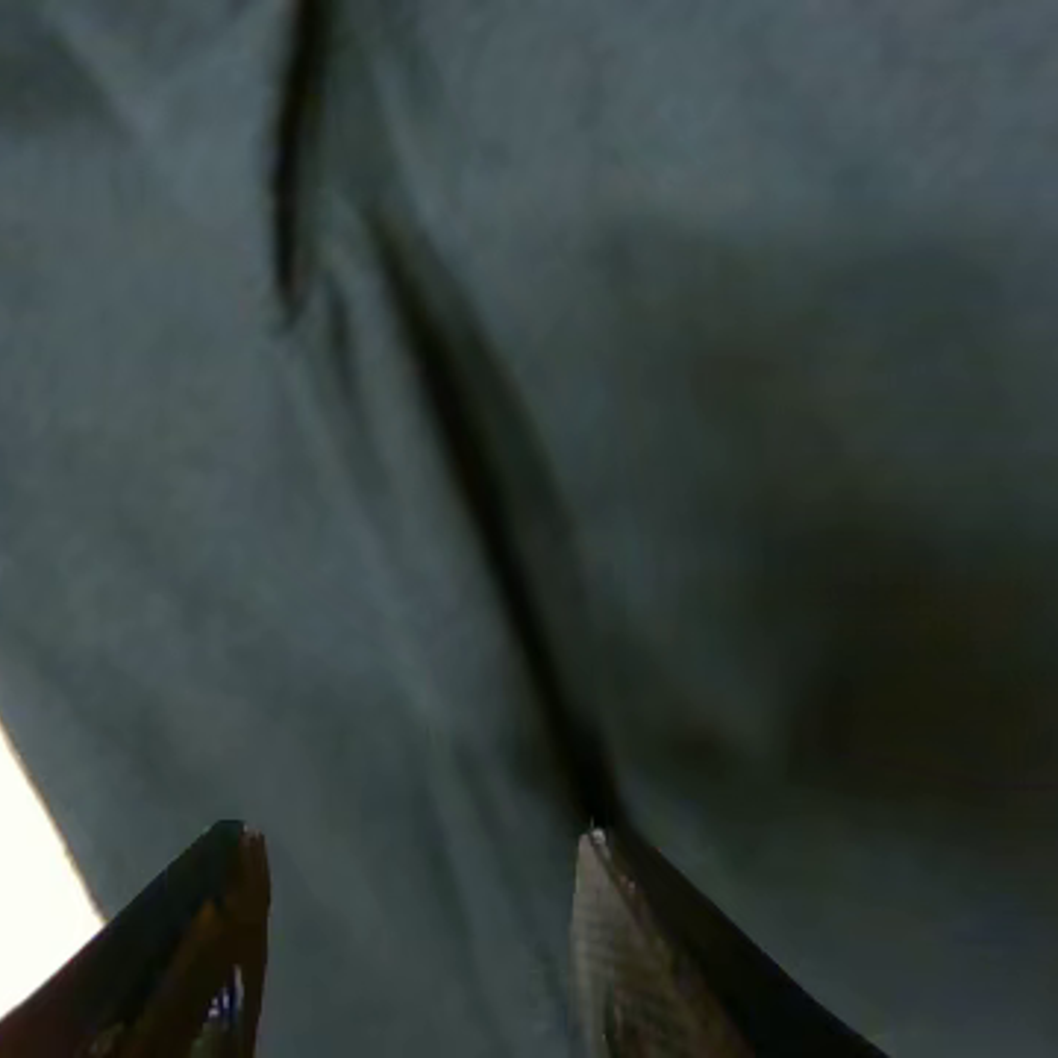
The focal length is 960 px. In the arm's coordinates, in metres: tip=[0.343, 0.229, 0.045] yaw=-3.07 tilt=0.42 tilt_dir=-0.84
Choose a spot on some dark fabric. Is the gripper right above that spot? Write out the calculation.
Dark fabric: at (506, 386)
Spot straight below the gripper: (500, 736)
Error right in the image ≈ 0.000 m
Error up in the image ≈ 0.050 m
Image right, in the arm's axes = (cos(yaw), sin(yaw)) = (cos(-3.07), sin(-3.07)) = (-0.997, -0.072)
Image up, in the arm's axes = (-sin(yaw), cos(yaw)) = (0.072, -0.997)
Move = error right · image right + error up · image up = 0.000 · (-0.997, -0.072) + 0.050 · (0.072, -0.997) = (0.004, -0.050) m
Goal = tip + move = (0.343, 0.229) + (0.004, -0.050) = (0.347, 0.179) m
Distance to move = √(0.004² + (-0.050)²) = 0.050 m
Lined up (within 0.02 m)? 0.050 ≥ 0.02, so no
